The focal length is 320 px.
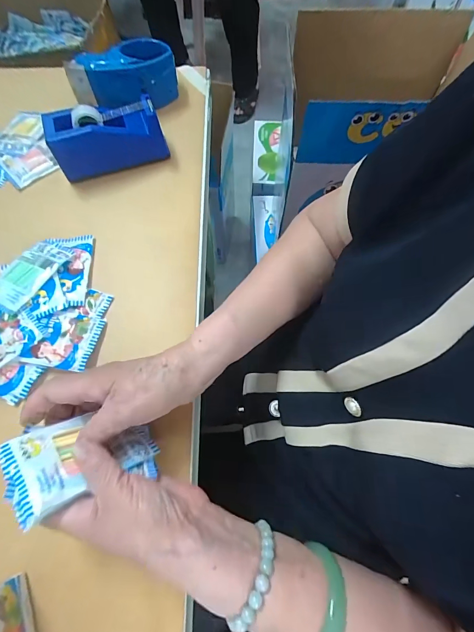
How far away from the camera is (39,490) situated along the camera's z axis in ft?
0.73

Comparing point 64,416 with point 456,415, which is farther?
point 64,416

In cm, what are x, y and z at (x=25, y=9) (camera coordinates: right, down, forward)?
(-75.1, -108.7, 113.1)

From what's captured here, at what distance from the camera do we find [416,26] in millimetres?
551

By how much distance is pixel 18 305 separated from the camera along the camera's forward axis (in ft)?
1.18

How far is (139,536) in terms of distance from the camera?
0.679 feet

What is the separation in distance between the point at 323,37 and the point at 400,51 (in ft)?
0.50

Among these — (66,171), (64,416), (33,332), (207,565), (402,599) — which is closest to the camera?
(207,565)

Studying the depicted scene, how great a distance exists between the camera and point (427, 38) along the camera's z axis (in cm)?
57.4

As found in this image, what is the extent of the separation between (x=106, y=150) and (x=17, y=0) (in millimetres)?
1236

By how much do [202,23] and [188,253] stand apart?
162.8 centimetres

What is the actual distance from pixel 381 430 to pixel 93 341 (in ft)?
0.97

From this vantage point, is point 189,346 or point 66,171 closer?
point 189,346

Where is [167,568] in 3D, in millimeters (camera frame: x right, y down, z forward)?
(-45, 162, 204)

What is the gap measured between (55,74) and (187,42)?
1423 millimetres

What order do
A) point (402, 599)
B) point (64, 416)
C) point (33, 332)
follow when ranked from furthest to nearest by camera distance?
1. point (33, 332)
2. point (64, 416)
3. point (402, 599)

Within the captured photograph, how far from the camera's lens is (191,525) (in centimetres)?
21.9

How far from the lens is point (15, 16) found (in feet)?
3.64

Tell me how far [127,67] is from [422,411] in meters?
0.56

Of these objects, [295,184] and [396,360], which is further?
[295,184]

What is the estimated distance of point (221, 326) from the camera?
0.950ft

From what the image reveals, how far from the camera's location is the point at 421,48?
593 millimetres

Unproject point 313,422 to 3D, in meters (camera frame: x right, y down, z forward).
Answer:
(0.074, 0.103, 0.308)
